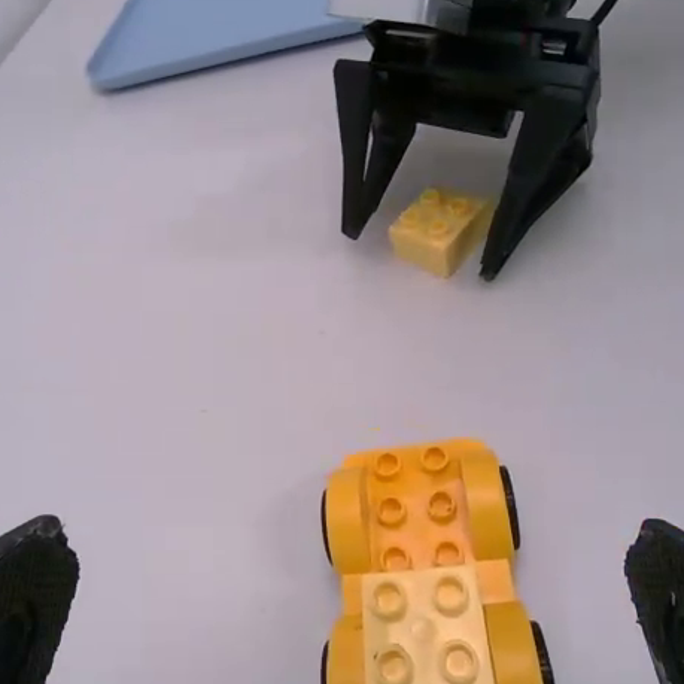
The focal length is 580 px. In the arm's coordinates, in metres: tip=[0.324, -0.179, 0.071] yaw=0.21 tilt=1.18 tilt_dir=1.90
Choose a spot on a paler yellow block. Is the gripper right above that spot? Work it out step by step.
Paler yellow block: pixel (425, 631)
Spot straight below the gripper: (427, 649)
Gap right in the image ≈ 0.000 m
Gap up in the image ≈ 0.004 m
Image right, in the arm's axes = (cos(yaw), sin(yaw)) = (cos(0.21), sin(0.21)) = (0.978, 0.208)
Image up, in the arm's axes = (-sin(yaw), cos(yaw)) = (-0.208, 0.978)
Move = gap right × image right + gap up × image up = 0.000 × (0.978, 0.208) + 0.004 × (-0.208, 0.978) = (-0.001, 0.004) m
Goal = tip + move = (0.324, -0.179) + (-0.001, 0.004) = (0.323, -0.175) m
Distance to move = √((-0.001)² + 0.004²) = 0.004 m
Lined up (within 0.02 m)? 0.004 < 0.02, so yes
